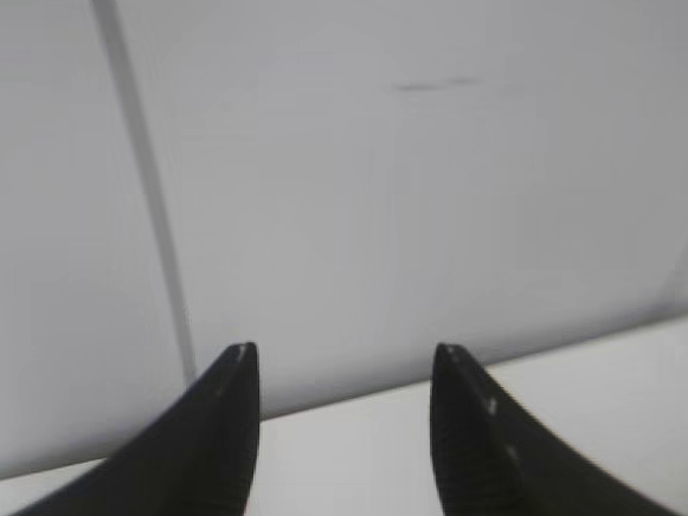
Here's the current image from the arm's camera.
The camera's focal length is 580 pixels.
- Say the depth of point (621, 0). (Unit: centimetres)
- Its depth is about 33.6 centimetres.
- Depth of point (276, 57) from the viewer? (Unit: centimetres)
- Estimated at 28.4 centimetres.
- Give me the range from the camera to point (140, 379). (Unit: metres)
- 0.383 metres or so.
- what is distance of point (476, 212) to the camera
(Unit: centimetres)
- Its depth is about 40.0 centimetres.
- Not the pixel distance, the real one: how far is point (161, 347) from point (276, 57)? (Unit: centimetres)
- My estimate is 19.7 centimetres.
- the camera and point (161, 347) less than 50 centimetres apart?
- Yes.
